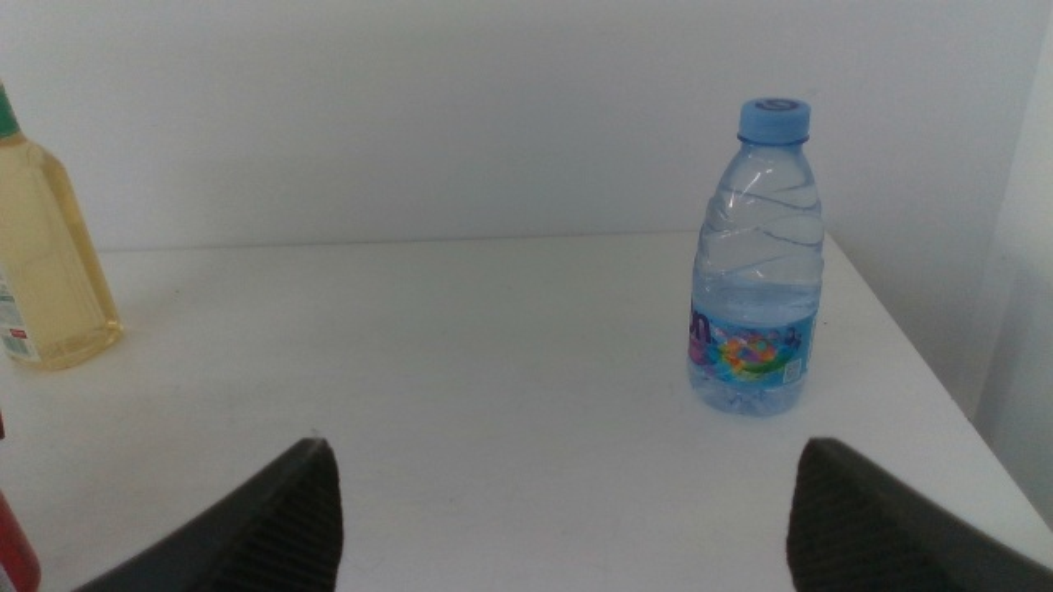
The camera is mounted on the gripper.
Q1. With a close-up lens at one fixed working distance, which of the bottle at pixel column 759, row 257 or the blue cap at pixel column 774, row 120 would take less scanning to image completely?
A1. The blue cap.

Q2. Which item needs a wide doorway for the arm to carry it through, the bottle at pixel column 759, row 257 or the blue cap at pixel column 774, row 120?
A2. The bottle.

